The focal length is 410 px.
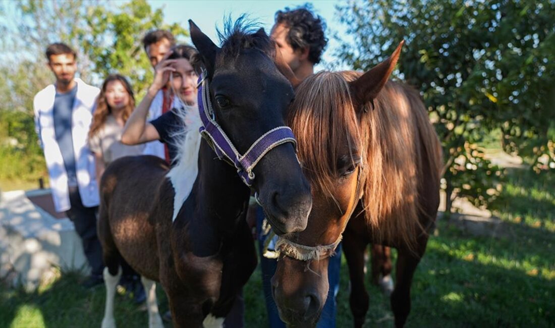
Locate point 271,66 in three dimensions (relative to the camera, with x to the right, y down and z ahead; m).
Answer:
(-0.02, -0.41, 1.74)

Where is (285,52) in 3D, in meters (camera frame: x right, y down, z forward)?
(0.05, -0.75, 2.75)

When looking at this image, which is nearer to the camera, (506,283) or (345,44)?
(506,283)

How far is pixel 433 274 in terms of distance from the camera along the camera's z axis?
4.49 metres

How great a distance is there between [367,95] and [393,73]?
3.26 metres

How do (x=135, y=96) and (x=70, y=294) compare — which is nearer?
(x=70, y=294)

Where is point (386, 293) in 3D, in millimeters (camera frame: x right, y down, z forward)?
(1120, 1339, 4219)

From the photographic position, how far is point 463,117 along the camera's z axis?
5.17 meters

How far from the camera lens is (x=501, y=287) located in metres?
4.04

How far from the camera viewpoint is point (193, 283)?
209cm

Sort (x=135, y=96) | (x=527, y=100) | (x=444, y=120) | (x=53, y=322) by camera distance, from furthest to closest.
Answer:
1. (x=135, y=96)
2. (x=444, y=120)
3. (x=527, y=100)
4. (x=53, y=322)

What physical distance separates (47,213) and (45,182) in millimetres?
7534

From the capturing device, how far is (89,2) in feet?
38.3

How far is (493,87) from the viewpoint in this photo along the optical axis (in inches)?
185

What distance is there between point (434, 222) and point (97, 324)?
299 cm

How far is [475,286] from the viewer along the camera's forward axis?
13.5ft

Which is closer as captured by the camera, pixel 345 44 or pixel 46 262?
pixel 46 262

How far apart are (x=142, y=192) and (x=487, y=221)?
5109mm

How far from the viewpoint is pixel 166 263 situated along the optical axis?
7.31 feet

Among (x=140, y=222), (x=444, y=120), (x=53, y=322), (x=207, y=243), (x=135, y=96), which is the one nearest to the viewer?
(x=207, y=243)

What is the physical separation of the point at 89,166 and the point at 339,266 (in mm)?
2974

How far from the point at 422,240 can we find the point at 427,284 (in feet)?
5.54

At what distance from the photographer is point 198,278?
6.78ft
